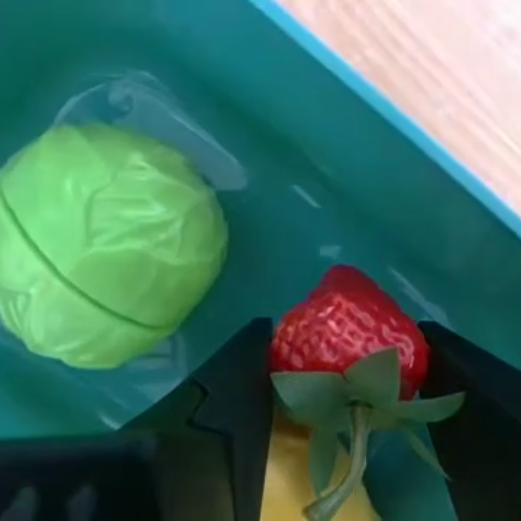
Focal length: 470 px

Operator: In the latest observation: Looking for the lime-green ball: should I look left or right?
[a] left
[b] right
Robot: a
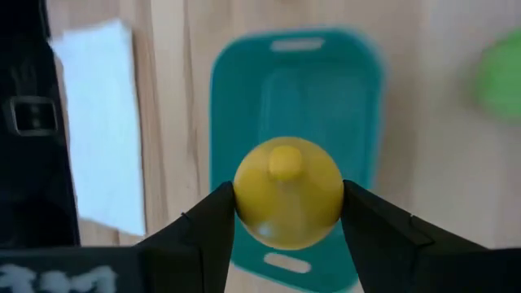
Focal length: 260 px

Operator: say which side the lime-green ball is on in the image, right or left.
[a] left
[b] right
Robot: b
